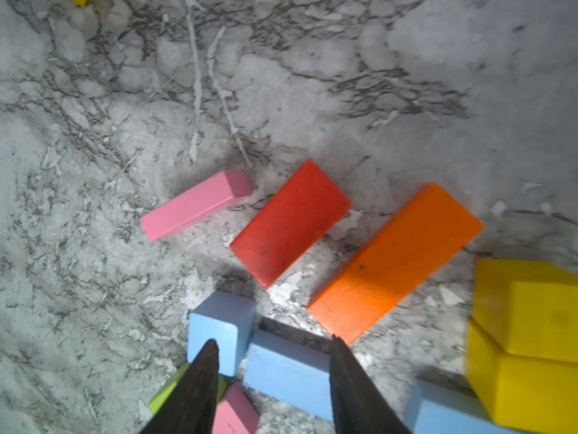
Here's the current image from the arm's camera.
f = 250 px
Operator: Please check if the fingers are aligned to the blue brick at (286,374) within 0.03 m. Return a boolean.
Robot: false
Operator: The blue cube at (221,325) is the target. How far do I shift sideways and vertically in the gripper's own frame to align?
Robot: Move the gripper 3.1 cm left and 2.7 cm down.
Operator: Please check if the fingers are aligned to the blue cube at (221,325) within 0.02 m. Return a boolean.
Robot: false
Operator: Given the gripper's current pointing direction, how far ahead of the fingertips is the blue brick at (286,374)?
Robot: Around 2.9 cm forward.
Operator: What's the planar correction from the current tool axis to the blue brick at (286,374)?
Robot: Move 0.6 cm right and 5.7 cm down.
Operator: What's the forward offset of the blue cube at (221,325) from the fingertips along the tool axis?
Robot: 3.6 cm in the pointing direction.
